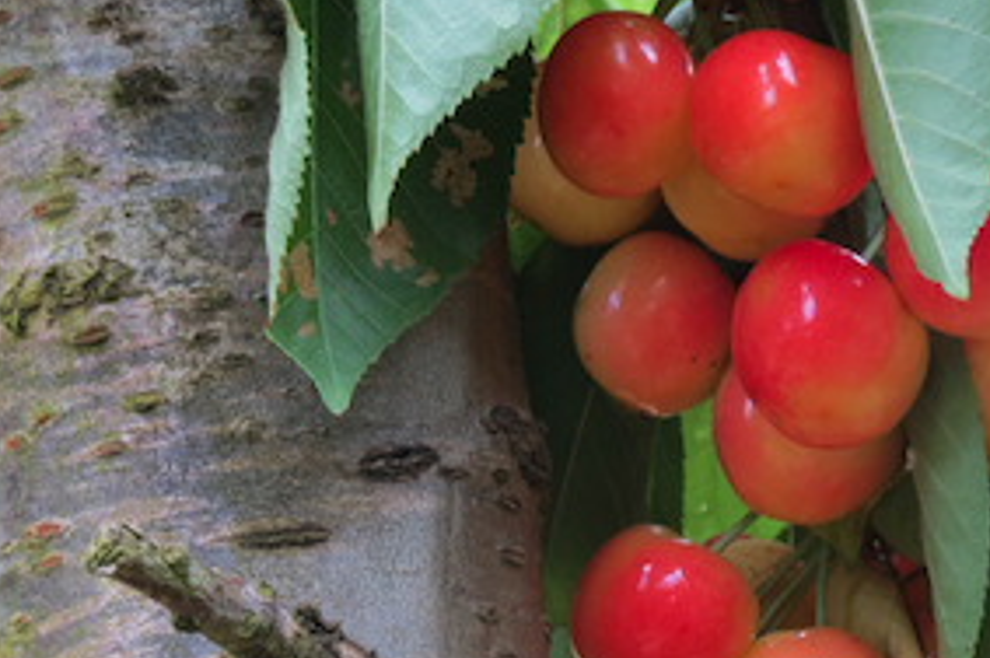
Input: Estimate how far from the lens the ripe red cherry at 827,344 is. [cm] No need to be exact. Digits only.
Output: 28
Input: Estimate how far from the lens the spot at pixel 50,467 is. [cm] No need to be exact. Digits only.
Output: 31
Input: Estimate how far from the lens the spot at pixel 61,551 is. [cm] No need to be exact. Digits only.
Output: 31
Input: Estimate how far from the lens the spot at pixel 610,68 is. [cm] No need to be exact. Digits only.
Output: 30
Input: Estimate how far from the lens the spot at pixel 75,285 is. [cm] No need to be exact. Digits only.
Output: 31
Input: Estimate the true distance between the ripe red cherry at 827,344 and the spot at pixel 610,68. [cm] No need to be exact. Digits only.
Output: 5
